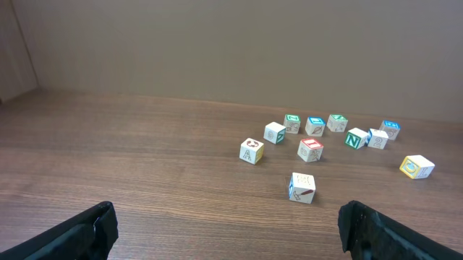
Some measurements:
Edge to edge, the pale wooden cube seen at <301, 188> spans 36 mm.
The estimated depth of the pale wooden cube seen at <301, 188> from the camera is 324 mm.
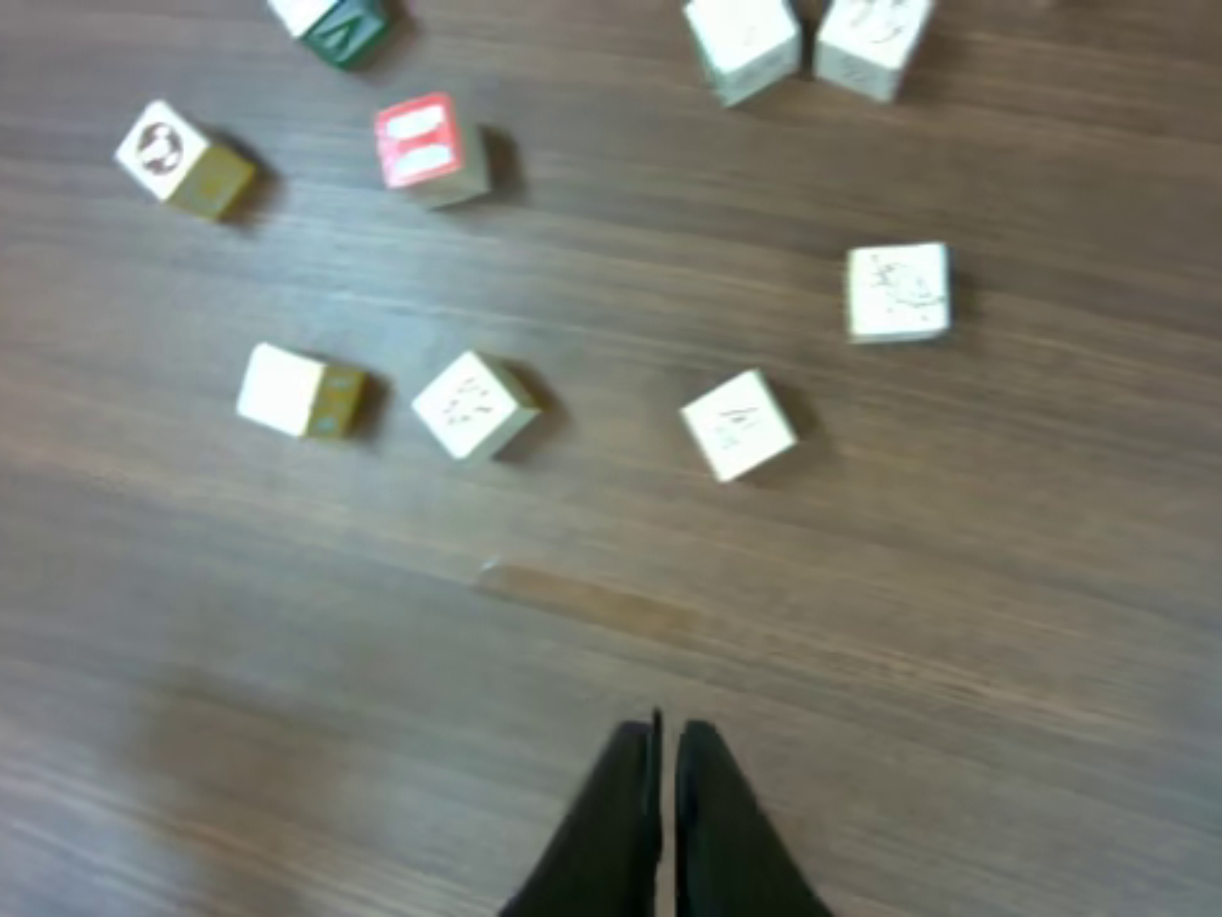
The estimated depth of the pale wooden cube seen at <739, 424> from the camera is 298 mm.
